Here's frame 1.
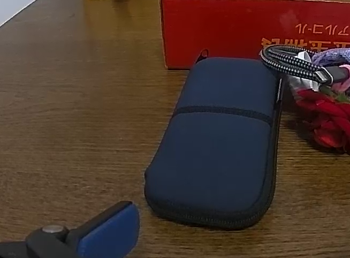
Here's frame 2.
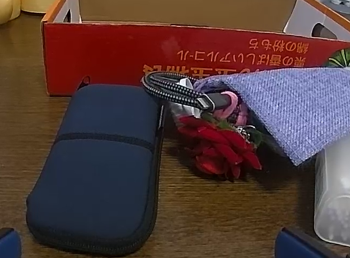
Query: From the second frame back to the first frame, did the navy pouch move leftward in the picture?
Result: no
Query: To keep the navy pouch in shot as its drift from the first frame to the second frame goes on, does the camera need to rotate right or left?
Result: left
